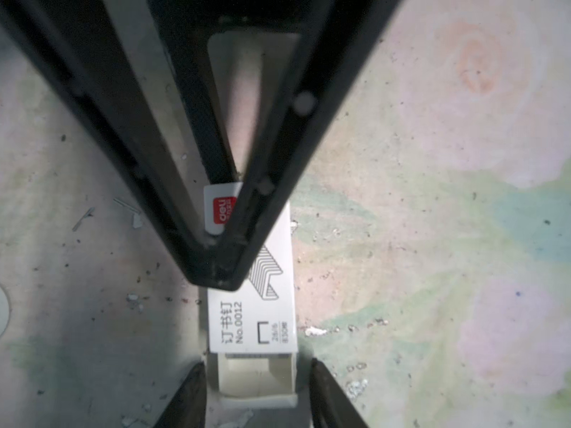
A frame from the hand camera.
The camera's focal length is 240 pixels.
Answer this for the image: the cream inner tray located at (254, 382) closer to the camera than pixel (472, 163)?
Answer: Yes.
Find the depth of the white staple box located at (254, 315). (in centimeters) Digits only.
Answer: 7.7
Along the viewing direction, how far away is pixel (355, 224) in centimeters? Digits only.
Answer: 10.2
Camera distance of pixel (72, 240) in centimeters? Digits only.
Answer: 8.8
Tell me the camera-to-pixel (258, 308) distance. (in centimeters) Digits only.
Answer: 7.7
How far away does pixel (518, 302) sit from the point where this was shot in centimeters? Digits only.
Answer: 10.7
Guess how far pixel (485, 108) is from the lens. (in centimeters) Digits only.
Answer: 11.3
